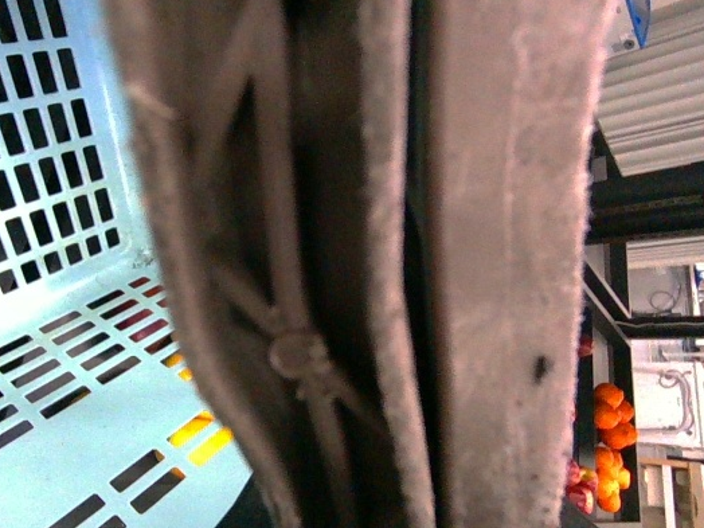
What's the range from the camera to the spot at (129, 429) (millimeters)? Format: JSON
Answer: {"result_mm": 246}
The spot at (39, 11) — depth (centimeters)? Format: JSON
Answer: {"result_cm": 26.6}
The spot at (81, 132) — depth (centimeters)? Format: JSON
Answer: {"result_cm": 30.0}
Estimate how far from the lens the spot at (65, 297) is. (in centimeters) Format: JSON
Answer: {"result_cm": 31.5}
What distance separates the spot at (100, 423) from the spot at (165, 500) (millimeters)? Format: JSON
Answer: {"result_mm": 59}
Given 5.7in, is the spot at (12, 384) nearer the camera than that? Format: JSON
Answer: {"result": false}
